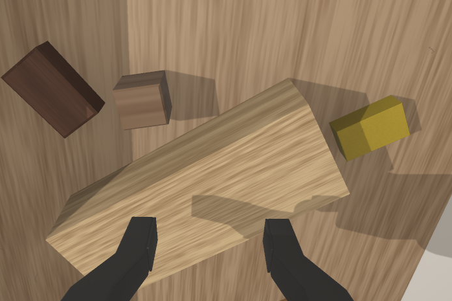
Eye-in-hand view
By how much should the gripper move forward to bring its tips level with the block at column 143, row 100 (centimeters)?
3.9
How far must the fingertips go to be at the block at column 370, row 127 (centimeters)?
10.1
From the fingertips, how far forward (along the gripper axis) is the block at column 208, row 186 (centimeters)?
2.4
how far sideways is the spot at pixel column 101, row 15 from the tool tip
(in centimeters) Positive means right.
-5.1
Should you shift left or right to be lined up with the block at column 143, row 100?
left
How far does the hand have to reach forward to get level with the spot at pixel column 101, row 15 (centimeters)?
6.4
